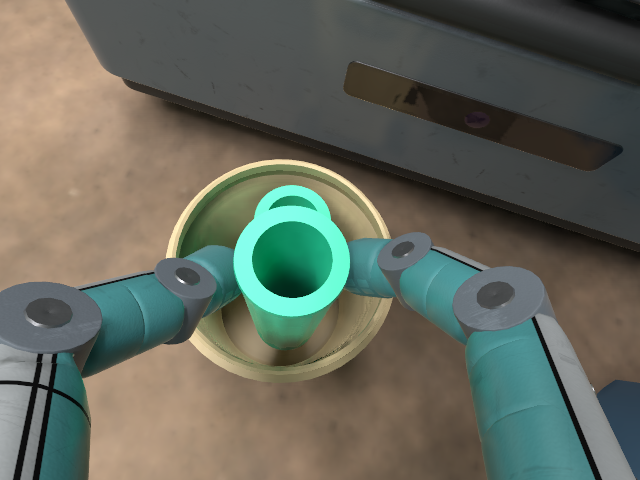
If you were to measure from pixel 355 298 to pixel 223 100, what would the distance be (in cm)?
14.7

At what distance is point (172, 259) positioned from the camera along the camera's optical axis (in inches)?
4.08

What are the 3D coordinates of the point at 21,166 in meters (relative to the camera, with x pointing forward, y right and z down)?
(0.291, -0.220, -0.054)

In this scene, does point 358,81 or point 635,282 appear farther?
point 635,282

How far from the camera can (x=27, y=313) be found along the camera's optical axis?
0.221ft

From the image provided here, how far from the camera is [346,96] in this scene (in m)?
0.213

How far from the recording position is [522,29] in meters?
0.149

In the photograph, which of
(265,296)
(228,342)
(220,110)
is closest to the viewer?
(265,296)

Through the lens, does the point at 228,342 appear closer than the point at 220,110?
Yes

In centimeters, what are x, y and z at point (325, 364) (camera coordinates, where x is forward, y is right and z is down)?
(15.3, 0.2, 4.8)

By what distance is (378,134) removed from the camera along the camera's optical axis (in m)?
0.234

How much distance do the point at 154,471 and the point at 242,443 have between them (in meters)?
0.053

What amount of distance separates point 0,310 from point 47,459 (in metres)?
0.028

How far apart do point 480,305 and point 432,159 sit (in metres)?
0.178

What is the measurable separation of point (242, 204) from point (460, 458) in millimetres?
214

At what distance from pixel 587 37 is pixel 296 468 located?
10.39 inches

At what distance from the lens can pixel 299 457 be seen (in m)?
0.247

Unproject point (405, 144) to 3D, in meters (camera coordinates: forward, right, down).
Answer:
(0.235, 0.051, -0.057)

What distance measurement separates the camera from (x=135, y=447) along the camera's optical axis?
0.240m

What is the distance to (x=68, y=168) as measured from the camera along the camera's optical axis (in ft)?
0.966

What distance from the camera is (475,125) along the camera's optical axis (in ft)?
0.664

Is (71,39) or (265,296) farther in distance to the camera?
(71,39)

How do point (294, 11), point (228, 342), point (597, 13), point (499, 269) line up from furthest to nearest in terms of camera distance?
point (228, 342) > point (294, 11) > point (597, 13) > point (499, 269)
